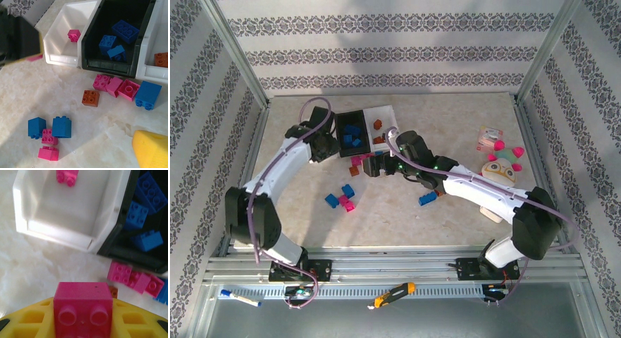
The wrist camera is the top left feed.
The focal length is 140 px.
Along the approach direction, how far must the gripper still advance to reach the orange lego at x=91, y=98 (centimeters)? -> about 18.7 centimeters
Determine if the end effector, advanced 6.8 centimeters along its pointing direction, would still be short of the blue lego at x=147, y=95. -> yes
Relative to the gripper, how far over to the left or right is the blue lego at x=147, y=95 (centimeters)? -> 14.8 centimeters to the right
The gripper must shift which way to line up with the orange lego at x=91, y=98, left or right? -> right
